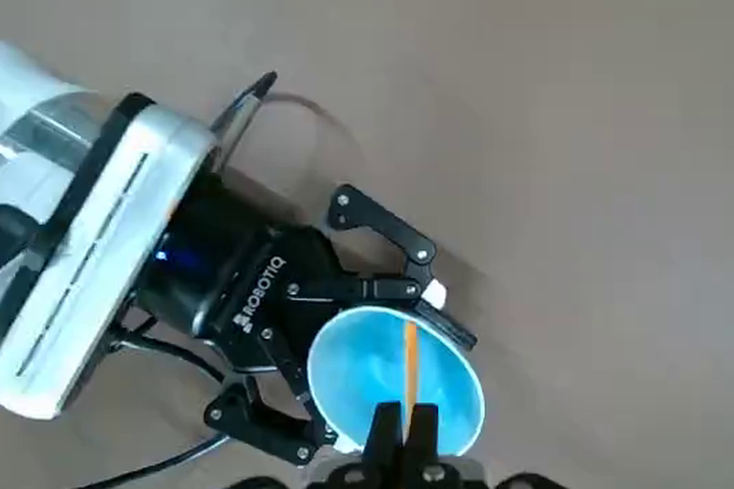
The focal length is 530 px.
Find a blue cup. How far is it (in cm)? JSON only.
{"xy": [358, 351], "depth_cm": 27.3}
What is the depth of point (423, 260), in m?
0.261
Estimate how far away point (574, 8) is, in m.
0.313
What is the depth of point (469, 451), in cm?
32.1
